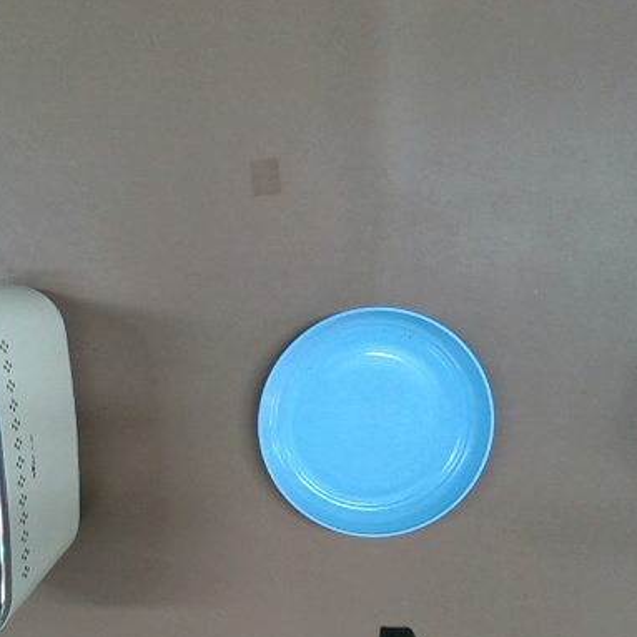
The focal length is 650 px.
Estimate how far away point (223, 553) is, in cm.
59.2
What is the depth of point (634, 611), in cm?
58.1
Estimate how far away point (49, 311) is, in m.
0.529
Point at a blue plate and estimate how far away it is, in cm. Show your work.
Pixel: (378, 403)
Endpoints: (258, 422), (493, 422)
Apparent size = 493 - 258 = 235 px
Real size ≈ 19.8 cm
Distance = focal length × real size / apparent size = 650 × 19.8 / 235 = 54.8 cm
